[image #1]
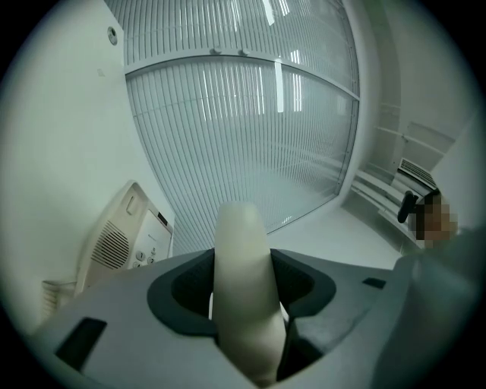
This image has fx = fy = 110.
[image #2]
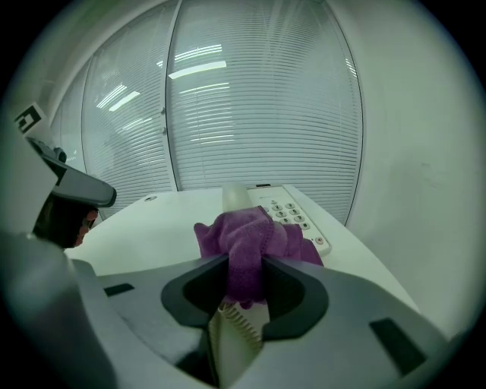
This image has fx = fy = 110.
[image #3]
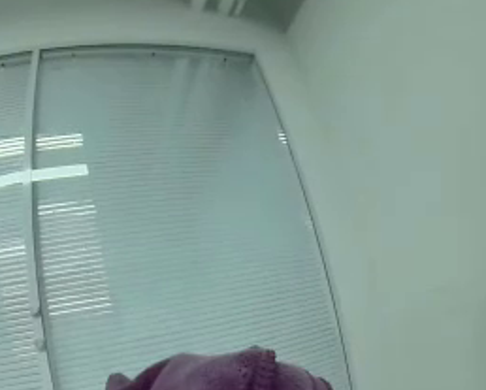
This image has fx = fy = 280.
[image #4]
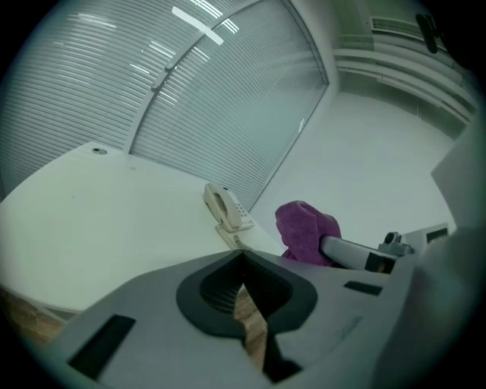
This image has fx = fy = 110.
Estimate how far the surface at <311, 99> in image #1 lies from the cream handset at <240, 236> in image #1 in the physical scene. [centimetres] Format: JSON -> {"estimate_cm": 85.1}
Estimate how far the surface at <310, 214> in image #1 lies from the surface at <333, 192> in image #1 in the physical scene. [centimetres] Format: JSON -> {"estimate_cm": 44.4}
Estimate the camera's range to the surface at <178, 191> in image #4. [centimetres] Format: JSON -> {"estimate_cm": 40.7}
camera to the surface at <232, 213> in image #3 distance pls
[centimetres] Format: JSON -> {"estimate_cm": 114.1}
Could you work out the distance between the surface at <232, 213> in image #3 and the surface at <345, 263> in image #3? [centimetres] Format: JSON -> {"estimate_cm": 52.6}
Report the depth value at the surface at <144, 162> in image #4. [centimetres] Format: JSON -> {"estimate_cm": 38.9}
